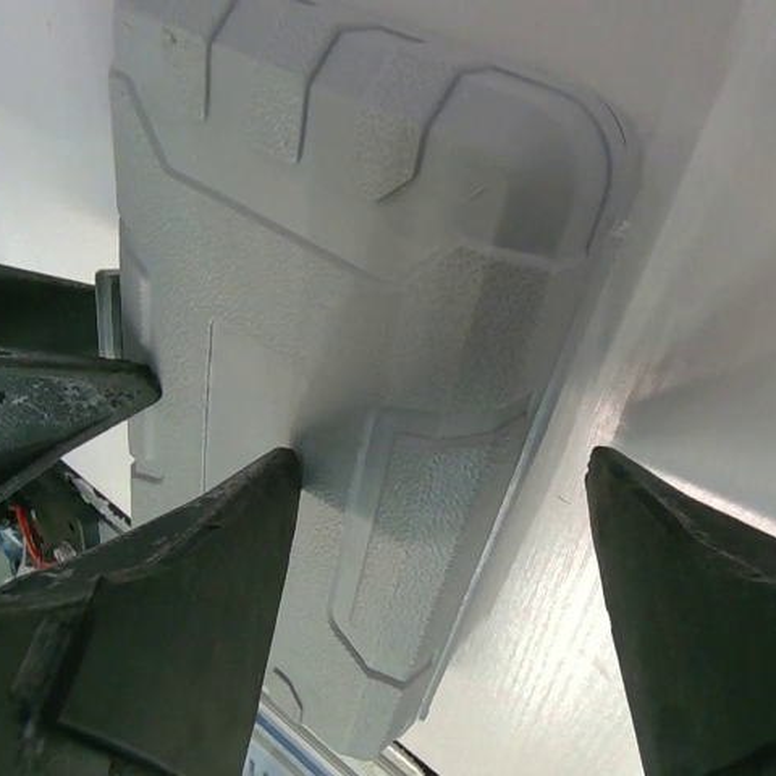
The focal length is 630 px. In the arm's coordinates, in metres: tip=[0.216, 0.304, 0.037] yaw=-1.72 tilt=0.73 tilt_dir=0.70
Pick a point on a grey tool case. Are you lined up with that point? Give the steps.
Grey tool case: pixel (371, 210)
Going straight down, the gripper lands at: (441, 459)
Offset right in the image ≈ -0.002 m
Offset up in the image ≈ 0.059 m
Image right, in the arm's axes = (cos(yaw), sin(yaw)) = (cos(-1.72), sin(-1.72)) = (-0.149, -0.989)
Image up, in the arm's axes = (-sin(yaw), cos(yaw)) = (0.989, -0.149)
Move = offset right * image right + offset up * image up = -0.002 * (-0.149, -0.989) + 0.059 * (0.989, -0.149) = (0.059, -0.007) m
Target = tip + move = (0.216, 0.304) + (0.059, -0.007) = (0.275, 0.297) m
Length of the move = sqrt(0.059^2 + (-0.007)^2) = 0.059 m
Lined up (within 0.02 m)? 0.059 >= 0.02, so no
